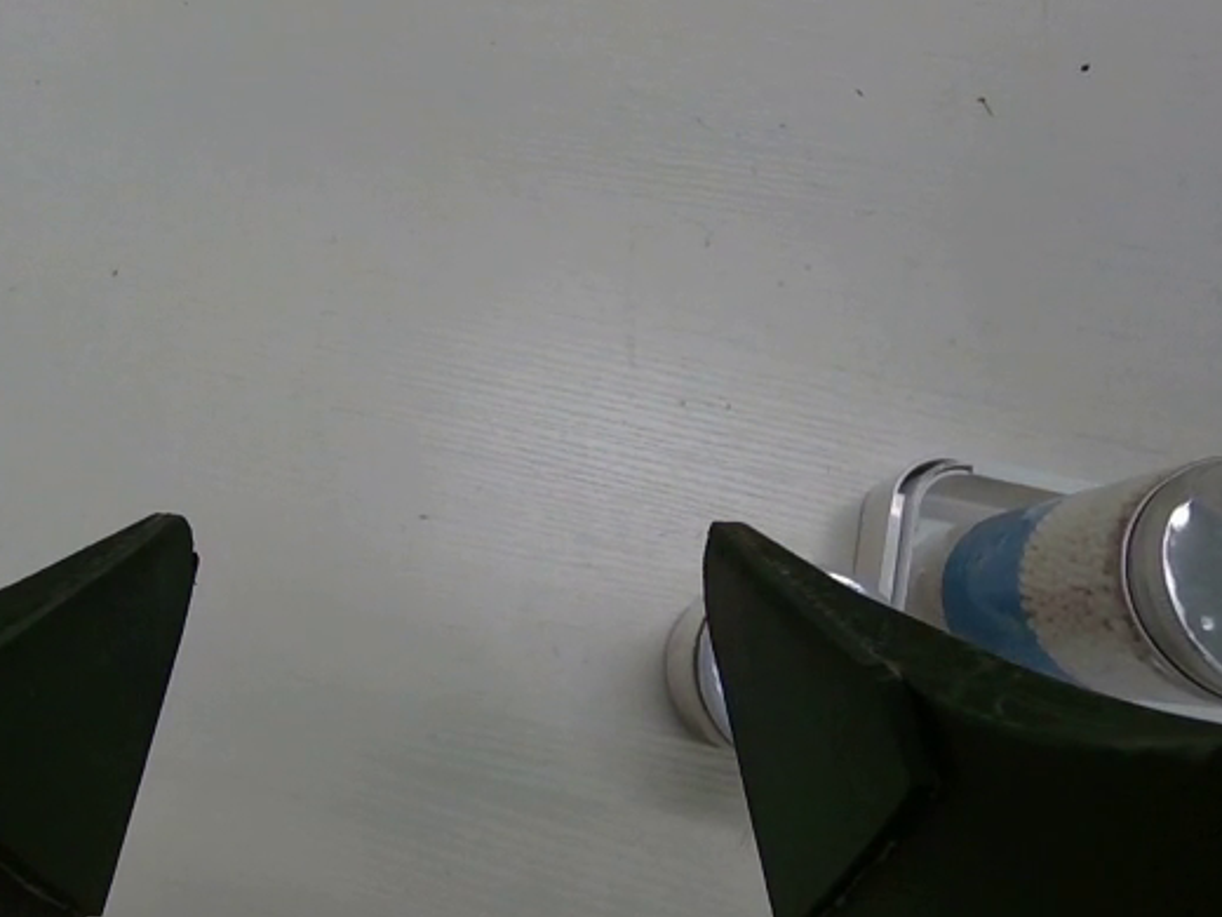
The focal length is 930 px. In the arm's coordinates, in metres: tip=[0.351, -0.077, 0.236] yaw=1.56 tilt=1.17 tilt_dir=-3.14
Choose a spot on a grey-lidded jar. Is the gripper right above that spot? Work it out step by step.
Grey-lidded jar: pixel (1108, 591)
Spot straight below the gripper: (481, 639)
Error right in the image: about 0.155 m
Error up in the image: about 0.002 m
Image right, in the arm's axes = (cos(yaw), sin(yaw)) = (cos(1.56), sin(1.56)) = (0.011, 1.000)
Image up, in the arm's axes = (-sin(yaw), cos(yaw)) = (-1.000, 0.011)
Move = error right * image right + error up * image up = 0.155 * (0.011, 1.000) + 0.002 * (-1.000, 0.011) = (0.000, 0.155) m
Target = tip + move = (0.351, -0.077) + (0.000, 0.155) = (0.351, 0.078) m
Distance to move = sqrt(0.000^2 + 0.155^2) = 0.155 m
Lined up (within 0.02 m)? 0.155 >= 0.02, so no
